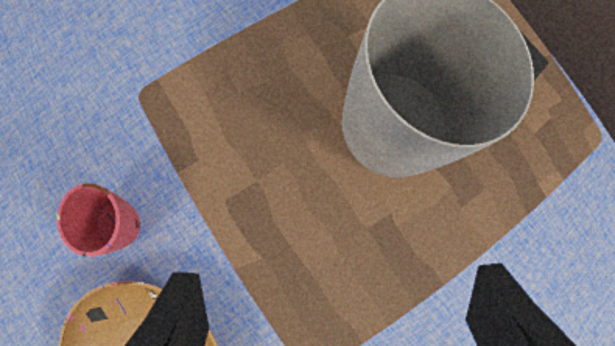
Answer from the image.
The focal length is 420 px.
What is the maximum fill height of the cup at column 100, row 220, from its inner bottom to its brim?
~6.3cm
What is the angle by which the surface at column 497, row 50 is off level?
~89°
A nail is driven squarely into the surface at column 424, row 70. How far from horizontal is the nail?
~4°
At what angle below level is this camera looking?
~80°
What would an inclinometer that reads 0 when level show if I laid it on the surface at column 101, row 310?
~42°
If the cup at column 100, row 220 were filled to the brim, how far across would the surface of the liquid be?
~5.3cm
